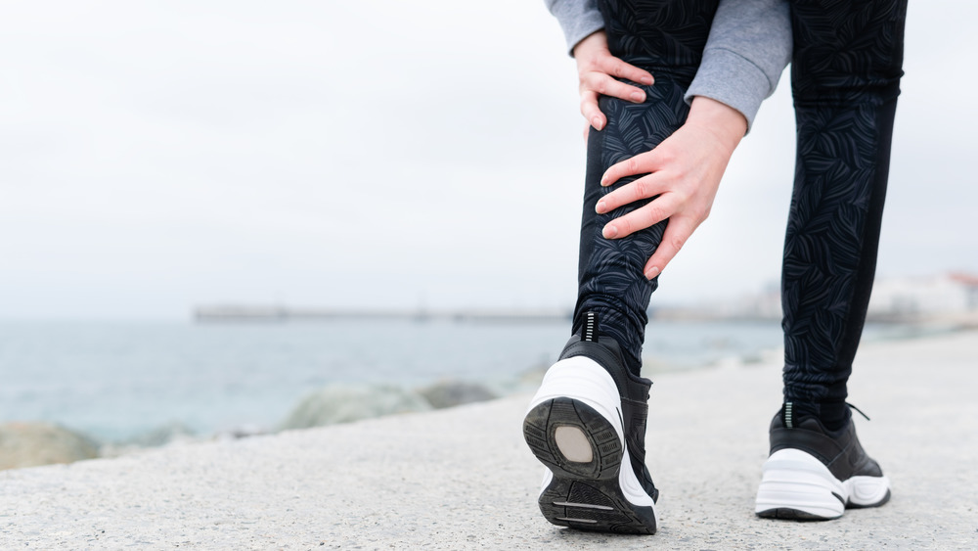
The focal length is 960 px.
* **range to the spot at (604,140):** 89.0cm
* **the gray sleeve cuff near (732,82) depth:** 88.4cm
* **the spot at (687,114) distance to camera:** 90.7cm
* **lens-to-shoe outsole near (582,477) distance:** 80.2cm
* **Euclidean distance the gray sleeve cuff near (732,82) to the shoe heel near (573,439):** 36.4cm
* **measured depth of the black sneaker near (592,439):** 77.8cm
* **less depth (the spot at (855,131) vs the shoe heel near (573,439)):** the shoe heel near (573,439)
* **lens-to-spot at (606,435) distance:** 77.7cm
